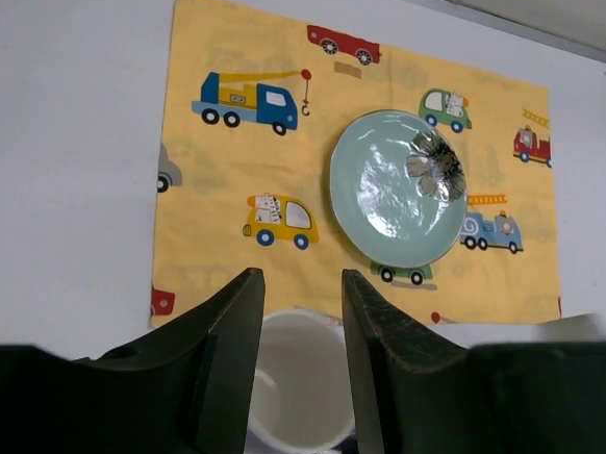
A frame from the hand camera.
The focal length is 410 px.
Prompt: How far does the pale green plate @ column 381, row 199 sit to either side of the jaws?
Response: right by 8.7 centimetres

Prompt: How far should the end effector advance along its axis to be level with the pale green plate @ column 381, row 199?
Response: ~26.6 centimetres

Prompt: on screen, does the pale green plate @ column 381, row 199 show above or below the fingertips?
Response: above

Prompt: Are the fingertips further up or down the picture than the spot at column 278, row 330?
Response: up

